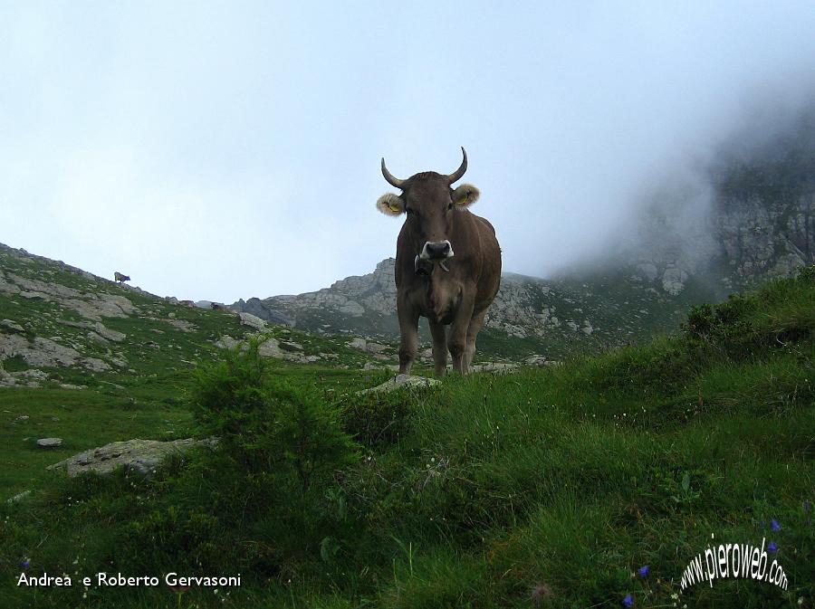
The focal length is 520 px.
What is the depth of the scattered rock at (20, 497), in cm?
622.3
